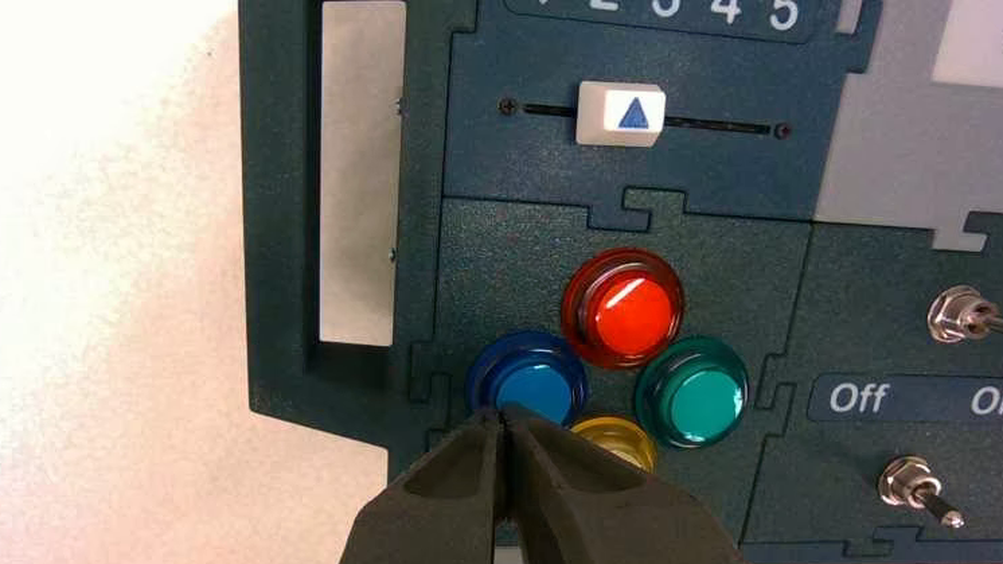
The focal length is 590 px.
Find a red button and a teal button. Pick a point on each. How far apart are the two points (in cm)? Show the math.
Red button: pixel (624, 310), depth ~ 14.8 cm
Teal button: pixel (695, 393), depth ~ 15.6 cm
Offset in the image plane ~ 3.1 cm
Depth offset = 15.6 - 14.8 = 0.8 cm
Distance = sqrt(offset in the image plane**2 + depth offset**2) = sqrt(3.1**2 + 0.8**2) = 3.2 cm
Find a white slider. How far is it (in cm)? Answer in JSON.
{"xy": [621, 111], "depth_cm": 12.8}
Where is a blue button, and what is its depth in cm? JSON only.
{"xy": [531, 388], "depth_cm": 14.9}
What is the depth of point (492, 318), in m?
0.152
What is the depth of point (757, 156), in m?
0.149
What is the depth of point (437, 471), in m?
0.096
